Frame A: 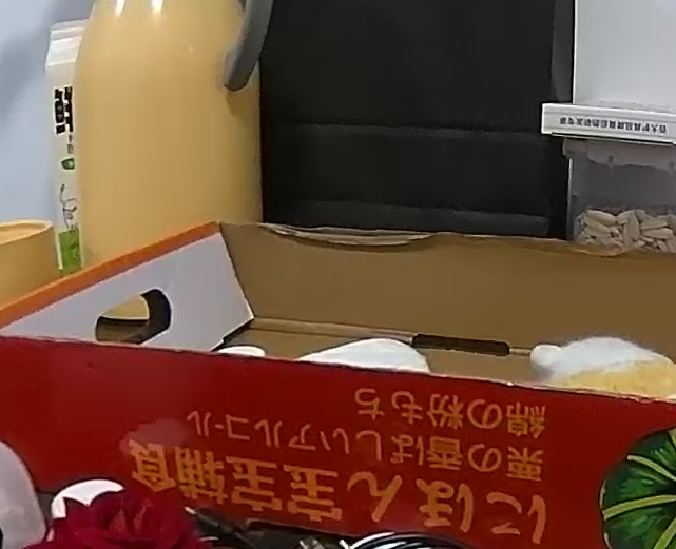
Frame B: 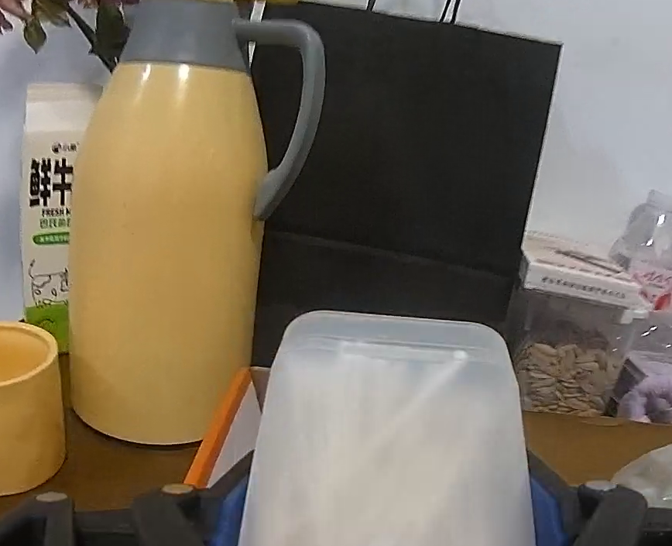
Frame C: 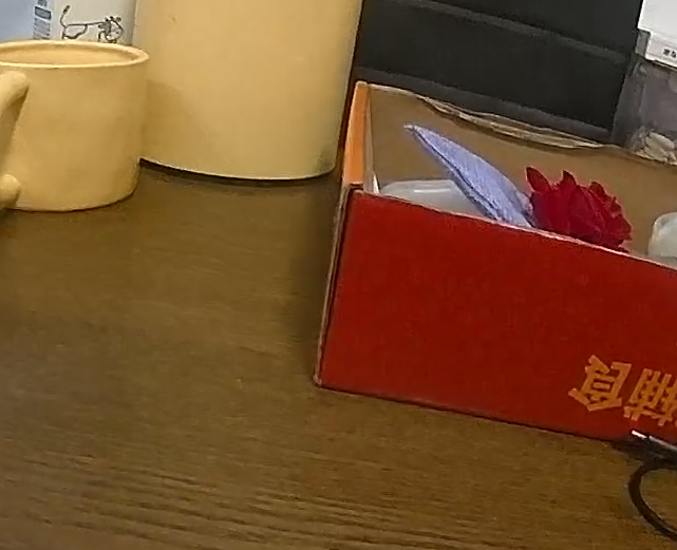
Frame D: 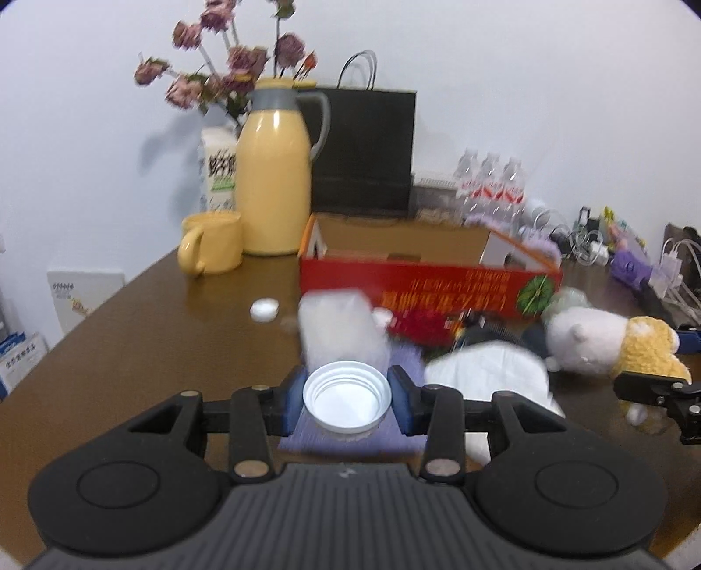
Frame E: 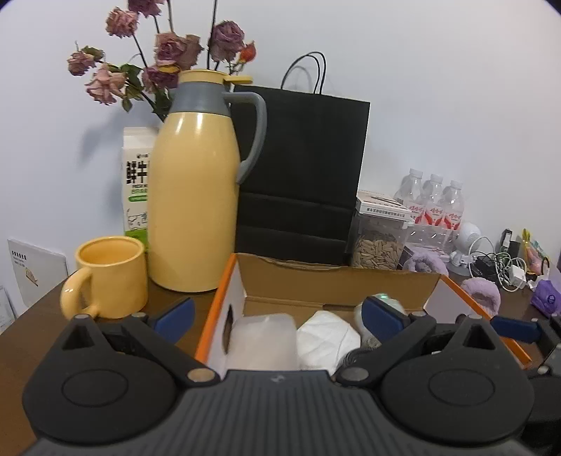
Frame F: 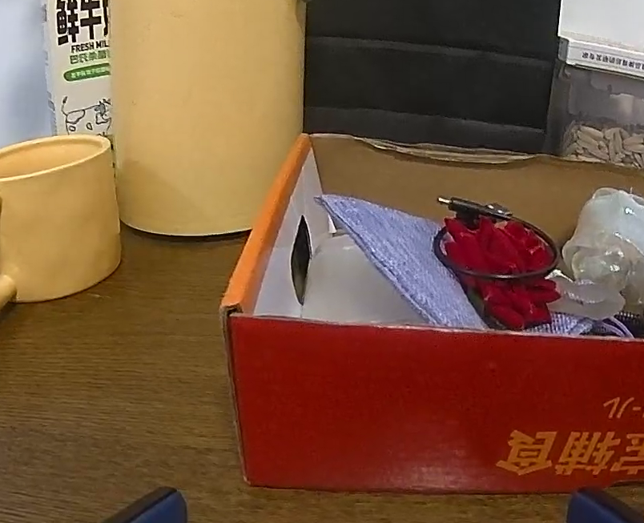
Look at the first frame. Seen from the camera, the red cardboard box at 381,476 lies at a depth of 25 cm.
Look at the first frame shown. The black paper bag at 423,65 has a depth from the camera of 60 cm.
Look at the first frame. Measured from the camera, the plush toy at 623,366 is 27 cm away.
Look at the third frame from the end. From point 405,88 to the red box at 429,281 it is 58 cm.
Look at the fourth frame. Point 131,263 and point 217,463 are 91 cm apart.
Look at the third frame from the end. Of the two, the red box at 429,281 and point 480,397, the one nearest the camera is point 480,397.
